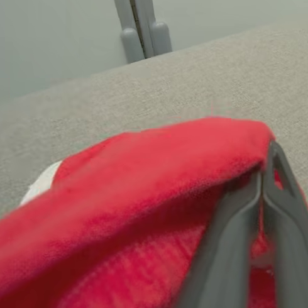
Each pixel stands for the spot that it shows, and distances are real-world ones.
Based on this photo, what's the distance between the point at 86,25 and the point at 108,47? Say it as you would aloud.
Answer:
Sixty-six millimetres
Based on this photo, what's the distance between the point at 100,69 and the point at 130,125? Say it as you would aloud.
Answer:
Five hundred seven millimetres
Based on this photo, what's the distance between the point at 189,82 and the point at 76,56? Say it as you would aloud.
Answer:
Four hundred sixty-three millimetres
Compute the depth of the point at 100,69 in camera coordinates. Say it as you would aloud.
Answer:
Seven hundred seventy-three millimetres
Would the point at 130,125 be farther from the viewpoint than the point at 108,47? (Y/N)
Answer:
N
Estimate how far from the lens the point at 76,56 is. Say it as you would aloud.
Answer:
Seven hundred forty millimetres
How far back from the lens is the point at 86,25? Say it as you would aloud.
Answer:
Seven hundred one millimetres
